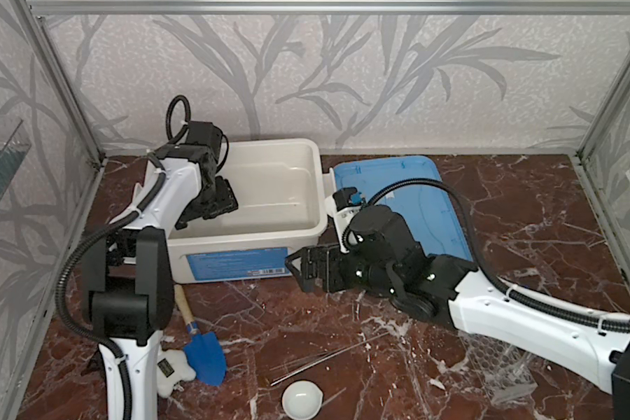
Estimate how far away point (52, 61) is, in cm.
104.1
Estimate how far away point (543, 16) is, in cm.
102.1
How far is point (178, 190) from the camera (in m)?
0.703
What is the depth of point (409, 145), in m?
1.274
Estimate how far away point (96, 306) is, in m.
0.600
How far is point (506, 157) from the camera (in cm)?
123.3
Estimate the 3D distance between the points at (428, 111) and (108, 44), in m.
0.712
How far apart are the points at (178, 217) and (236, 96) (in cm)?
51.9
